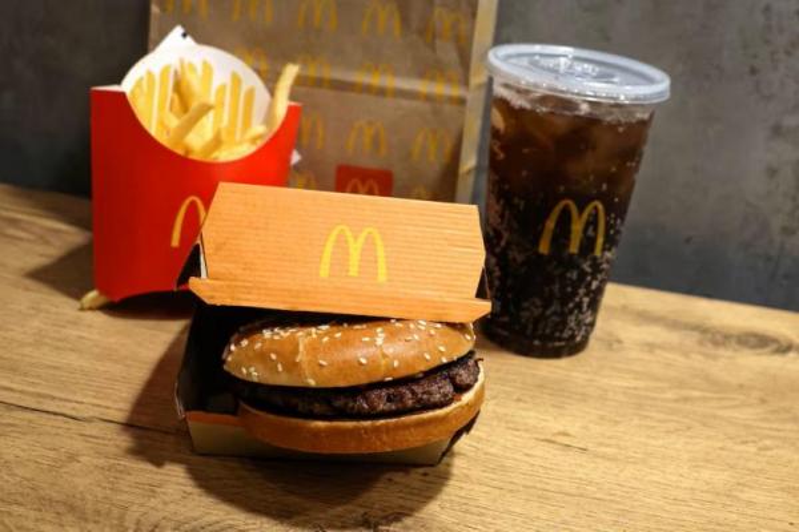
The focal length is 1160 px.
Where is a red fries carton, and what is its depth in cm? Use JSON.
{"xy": [173, 158], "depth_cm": 57.5}
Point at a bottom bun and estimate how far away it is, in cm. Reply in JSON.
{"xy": [364, 428], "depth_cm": 45.4}
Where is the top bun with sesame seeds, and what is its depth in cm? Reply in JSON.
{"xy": [344, 350], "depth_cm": 45.9}
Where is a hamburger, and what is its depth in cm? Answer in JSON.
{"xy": [356, 383], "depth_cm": 45.4}
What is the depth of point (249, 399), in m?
0.469
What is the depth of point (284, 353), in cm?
46.0
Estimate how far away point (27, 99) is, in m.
0.758
